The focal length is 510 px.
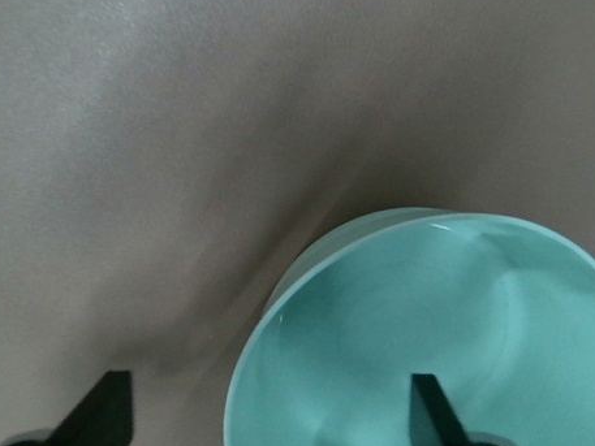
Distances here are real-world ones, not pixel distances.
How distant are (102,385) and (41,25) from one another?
0.339 ft

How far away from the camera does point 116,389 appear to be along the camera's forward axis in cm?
14.3

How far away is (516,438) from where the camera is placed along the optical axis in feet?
0.61

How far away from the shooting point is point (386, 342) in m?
0.19

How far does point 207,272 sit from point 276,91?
0.06 metres

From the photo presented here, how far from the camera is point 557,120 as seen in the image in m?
0.17

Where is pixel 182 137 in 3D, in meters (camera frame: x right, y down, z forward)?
(-0.035, -0.027, 0.156)

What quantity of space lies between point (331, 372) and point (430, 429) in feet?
0.21

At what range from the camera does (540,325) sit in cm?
18.0

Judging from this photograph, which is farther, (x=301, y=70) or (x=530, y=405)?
(x=530, y=405)

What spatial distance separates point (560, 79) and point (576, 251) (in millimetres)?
66

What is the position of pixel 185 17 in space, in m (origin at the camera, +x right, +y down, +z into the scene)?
(-0.033, -0.060, 0.145)

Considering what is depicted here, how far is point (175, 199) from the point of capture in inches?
6.35

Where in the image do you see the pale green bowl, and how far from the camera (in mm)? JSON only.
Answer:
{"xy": [431, 360], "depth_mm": 194}

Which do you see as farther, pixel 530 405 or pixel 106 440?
pixel 530 405

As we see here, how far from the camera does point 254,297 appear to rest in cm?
17.5

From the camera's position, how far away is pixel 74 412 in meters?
0.13
